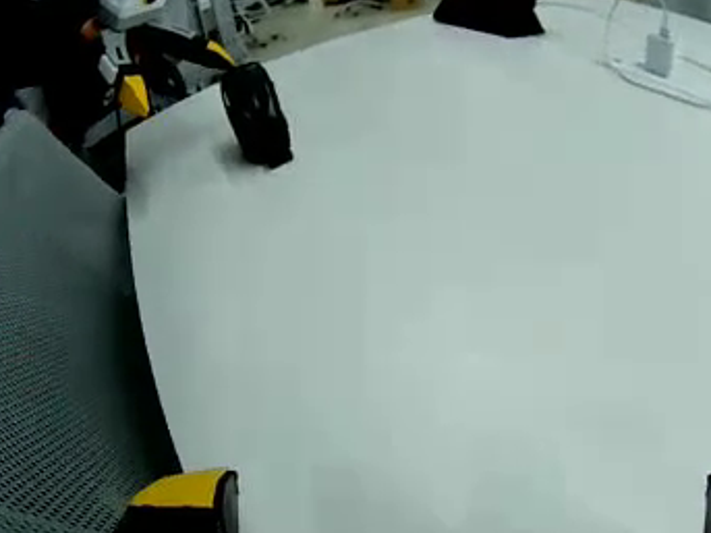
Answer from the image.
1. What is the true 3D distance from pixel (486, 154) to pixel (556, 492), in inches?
Estimated: 10.4 inches.
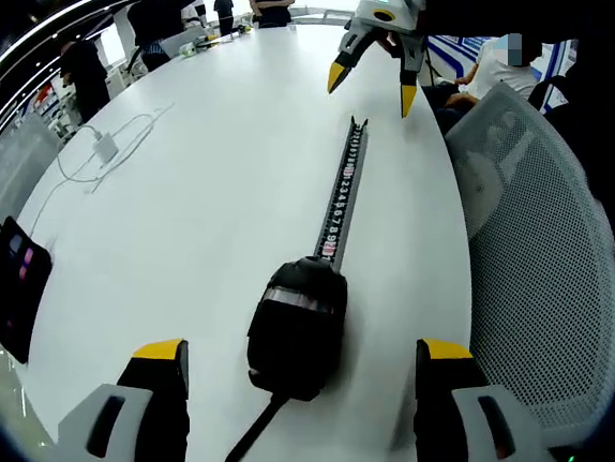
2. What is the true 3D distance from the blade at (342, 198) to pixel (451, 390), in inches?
Estimated: 8.1 inches.
